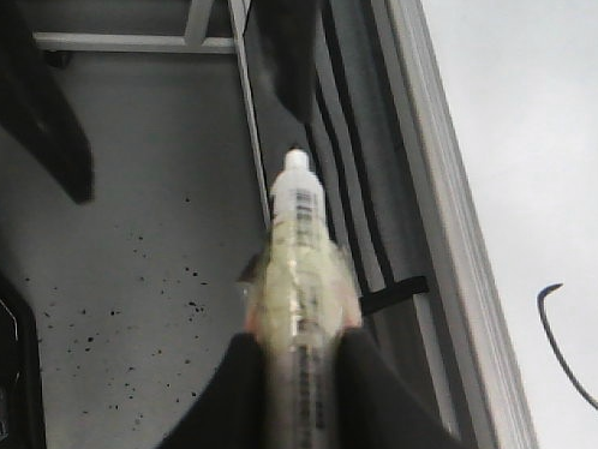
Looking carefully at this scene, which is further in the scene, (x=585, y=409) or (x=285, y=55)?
(x=585, y=409)

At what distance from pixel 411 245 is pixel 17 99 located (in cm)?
33.0

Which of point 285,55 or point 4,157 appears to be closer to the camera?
point 285,55

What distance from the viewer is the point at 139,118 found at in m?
1.149

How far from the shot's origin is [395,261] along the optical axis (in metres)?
0.428

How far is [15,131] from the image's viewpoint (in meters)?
0.117

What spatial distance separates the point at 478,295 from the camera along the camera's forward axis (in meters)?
0.293

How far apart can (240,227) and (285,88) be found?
1.002 metres

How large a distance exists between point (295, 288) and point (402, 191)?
306 mm

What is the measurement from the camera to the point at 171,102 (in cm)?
117.4

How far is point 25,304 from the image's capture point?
99.3 centimetres

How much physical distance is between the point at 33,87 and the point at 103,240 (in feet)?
3.287

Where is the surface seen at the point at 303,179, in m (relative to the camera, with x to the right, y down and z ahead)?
(0.001, -0.012, 0.151)

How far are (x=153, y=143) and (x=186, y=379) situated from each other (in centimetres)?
45.1

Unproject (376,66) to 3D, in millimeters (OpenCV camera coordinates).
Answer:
(57, -117, 434)

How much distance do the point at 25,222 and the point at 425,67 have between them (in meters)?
0.902

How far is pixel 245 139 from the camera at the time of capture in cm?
119.1

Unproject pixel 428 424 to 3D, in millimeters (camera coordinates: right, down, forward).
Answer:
(18, 27, 80)

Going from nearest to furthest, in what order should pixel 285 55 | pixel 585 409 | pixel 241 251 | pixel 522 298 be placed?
pixel 285 55
pixel 585 409
pixel 522 298
pixel 241 251

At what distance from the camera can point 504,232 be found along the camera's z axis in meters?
0.291

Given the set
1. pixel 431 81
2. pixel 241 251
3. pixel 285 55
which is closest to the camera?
pixel 285 55

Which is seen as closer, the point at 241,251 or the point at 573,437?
the point at 573,437

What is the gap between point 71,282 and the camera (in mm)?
1029
